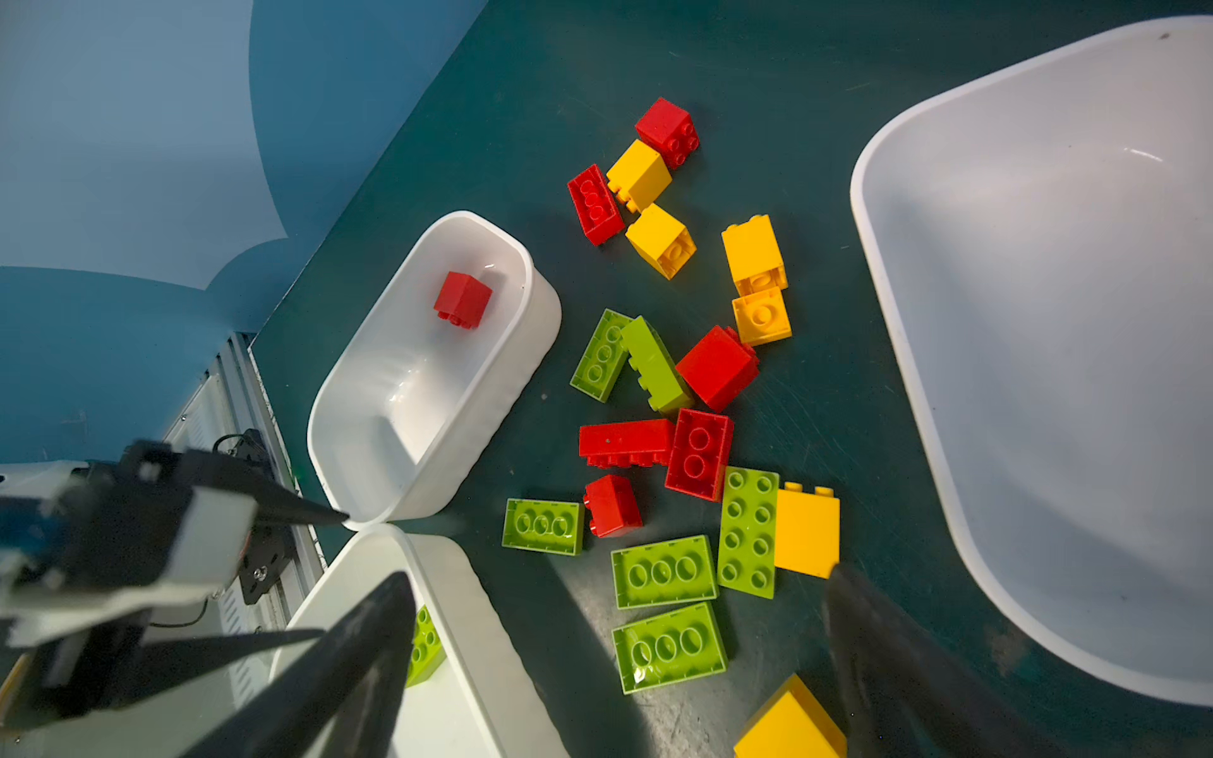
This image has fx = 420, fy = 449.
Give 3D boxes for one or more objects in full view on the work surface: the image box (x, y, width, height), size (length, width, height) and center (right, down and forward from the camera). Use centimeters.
- yellow toy block: [721, 215, 67, 81]; [4.0, 3.2, 3.0]; [10.2, -7.6, 28.8] cm
- yellow toy block: [626, 203, 70, 77]; [3.9, 3.4, 3.1]; [4.3, -10.0, 32.6] cm

